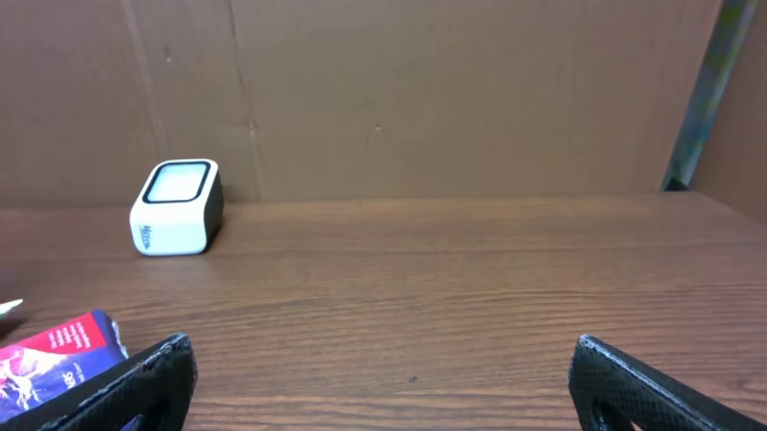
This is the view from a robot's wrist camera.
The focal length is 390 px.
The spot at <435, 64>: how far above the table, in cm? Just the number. 20.8
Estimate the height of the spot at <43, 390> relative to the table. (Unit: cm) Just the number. 6.0
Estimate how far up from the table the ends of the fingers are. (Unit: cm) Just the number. 18.3
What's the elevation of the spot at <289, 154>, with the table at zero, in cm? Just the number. 7.8
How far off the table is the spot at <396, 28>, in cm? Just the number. 25.7
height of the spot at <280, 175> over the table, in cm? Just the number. 4.3
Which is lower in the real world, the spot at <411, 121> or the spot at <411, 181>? spot at <411, 181>
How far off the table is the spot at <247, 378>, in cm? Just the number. 0.0
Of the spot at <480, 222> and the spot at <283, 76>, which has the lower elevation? spot at <480, 222>
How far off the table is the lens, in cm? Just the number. 25.5
